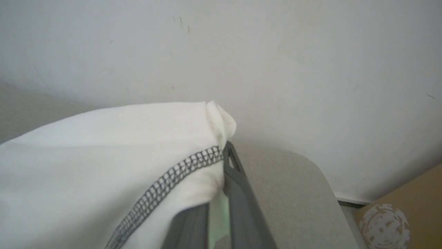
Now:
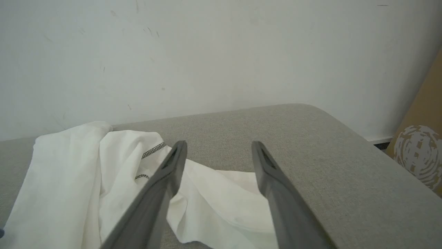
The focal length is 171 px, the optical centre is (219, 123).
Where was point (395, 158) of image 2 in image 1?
[361, 222]
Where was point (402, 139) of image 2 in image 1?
[376, 210]
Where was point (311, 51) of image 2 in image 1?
[341, 111]
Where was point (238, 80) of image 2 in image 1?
[256, 109]
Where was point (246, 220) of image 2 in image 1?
out of view
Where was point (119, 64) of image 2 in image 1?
[131, 45]
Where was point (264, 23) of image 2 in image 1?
[311, 67]
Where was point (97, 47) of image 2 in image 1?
[110, 15]
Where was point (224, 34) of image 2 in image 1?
[263, 60]
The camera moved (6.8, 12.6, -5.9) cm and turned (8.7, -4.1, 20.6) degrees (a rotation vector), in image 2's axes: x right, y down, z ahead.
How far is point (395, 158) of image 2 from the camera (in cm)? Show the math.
Same point in image 1: (361, 222)
Lens distortion: too large to triangulate
Depth by eye ~ 63.9 cm
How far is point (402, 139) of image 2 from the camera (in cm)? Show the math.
Same point in image 1: (376, 210)
Lens distortion: too large to triangulate
Depth by eye ~ 61.2 cm
